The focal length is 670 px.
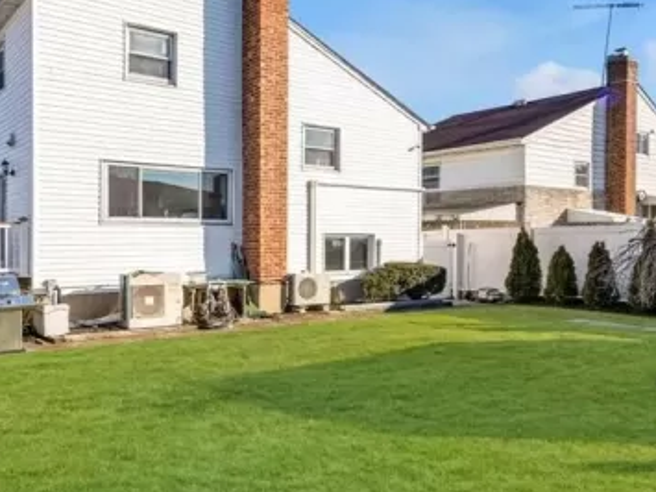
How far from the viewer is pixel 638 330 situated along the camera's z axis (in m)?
13.1

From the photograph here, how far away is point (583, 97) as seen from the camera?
24102mm

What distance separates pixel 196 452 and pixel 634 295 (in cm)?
631

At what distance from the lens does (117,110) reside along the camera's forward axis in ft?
40.3

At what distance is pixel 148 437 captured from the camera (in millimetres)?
5554

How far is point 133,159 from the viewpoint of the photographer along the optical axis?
12.5 meters

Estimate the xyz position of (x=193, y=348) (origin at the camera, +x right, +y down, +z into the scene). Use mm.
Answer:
(-2037, 1521, 9882)

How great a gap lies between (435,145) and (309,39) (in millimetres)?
11124

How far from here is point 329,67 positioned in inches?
605

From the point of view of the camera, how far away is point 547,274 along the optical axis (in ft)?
59.7

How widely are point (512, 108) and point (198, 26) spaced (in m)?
16.9

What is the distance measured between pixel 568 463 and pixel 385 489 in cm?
155

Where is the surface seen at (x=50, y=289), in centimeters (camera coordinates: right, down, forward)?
(-490, 76, 1139)

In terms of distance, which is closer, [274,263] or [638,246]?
[638,246]

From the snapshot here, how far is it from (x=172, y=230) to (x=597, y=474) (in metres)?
9.78

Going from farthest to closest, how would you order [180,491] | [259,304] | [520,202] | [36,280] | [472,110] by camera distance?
[472,110], [520,202], [259,304], [36,280], [180,491]

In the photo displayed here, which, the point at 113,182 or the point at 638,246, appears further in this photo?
the point at 113,182

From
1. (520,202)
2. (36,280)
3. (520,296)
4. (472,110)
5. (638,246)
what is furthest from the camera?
(472,110)

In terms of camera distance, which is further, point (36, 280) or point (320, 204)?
point (320, 204)

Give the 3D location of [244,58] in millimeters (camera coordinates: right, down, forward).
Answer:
(-1799, -4010, 13938)

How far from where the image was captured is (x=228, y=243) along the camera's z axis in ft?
46.0

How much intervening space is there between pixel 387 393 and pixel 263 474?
2772 mm

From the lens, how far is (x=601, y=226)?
1770 centimetres
